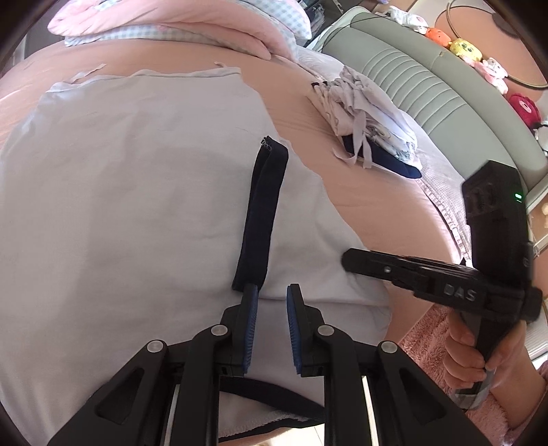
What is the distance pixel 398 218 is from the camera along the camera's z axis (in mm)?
279

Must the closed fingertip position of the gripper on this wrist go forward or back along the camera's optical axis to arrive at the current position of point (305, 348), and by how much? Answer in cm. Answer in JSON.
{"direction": "back", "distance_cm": 6.2}

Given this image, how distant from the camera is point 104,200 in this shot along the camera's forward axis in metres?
0.12

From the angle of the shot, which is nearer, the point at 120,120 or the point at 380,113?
the point at 120,120

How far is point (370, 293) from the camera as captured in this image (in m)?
0.16

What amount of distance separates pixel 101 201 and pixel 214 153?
11.0 centimetres

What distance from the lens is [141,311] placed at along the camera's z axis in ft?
0.33

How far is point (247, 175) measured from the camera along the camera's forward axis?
0.603ft

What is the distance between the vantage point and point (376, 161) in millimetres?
305

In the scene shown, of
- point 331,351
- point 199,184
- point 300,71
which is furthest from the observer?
point 300,71

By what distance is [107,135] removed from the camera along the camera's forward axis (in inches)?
5.78

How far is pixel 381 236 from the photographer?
0.773ft

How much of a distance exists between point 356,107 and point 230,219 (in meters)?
0.27

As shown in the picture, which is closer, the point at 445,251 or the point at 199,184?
the point at 199,184

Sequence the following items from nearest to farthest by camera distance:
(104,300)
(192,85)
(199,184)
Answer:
(104,300)
(199,184)
(192,85)

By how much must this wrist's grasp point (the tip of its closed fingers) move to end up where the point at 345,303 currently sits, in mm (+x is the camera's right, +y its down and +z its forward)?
(59, 20, 22)

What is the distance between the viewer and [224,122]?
0.709 ft

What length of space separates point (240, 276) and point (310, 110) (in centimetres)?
36.9

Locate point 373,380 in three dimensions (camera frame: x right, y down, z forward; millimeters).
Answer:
(37, 52, 55)

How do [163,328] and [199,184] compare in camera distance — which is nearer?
[163,328]

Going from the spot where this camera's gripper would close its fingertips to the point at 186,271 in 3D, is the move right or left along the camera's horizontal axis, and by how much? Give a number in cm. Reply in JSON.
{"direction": "left", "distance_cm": 5.2}

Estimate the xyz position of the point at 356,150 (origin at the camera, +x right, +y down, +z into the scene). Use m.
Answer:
(0.130, -0.129, 0.285)

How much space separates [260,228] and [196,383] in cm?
10.3

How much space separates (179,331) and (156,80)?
1.135 feet

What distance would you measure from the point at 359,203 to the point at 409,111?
819 millimetres

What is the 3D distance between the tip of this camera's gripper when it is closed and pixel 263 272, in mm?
13

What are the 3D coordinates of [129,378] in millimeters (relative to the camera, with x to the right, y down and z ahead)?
(-47, 47, 45)
